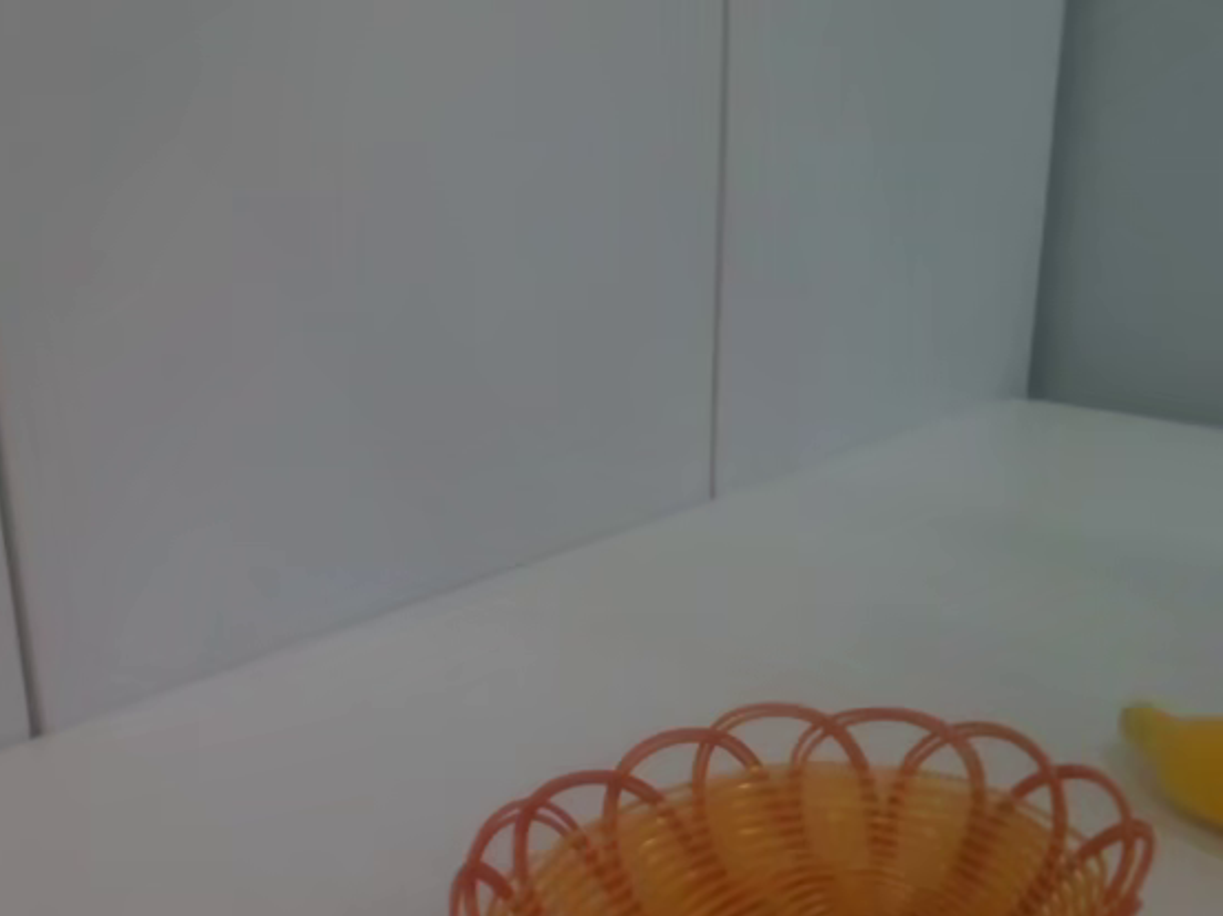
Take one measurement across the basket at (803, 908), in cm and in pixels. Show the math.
Real size ≈ 14.9 cm
Edges: (454, 882), (1144, 882)
Size in pixels = 1144 − 454 = 690 px
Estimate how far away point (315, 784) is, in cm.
43.9
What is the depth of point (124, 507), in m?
0.472
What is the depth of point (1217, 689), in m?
0.495
